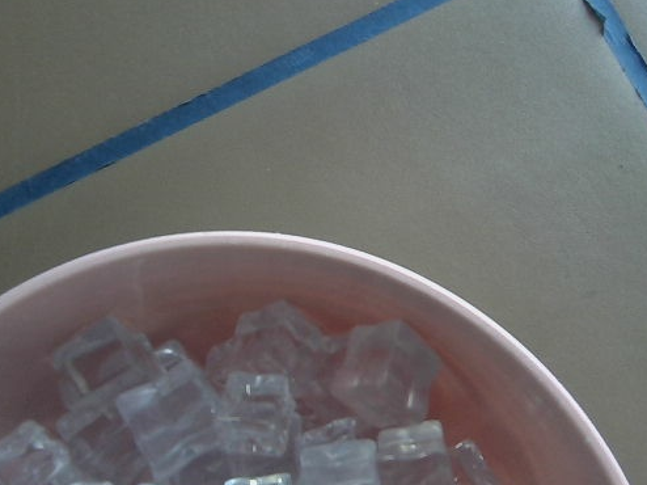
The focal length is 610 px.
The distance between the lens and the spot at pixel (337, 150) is 249 mm.
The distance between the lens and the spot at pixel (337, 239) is 243 mm.
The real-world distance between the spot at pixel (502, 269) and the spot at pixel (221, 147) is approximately 124 mm.
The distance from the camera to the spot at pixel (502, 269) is 238 mm.
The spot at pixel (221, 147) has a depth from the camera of 252 mm.
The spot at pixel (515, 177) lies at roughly 244 mm from the camera.
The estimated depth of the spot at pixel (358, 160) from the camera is 248 mm.
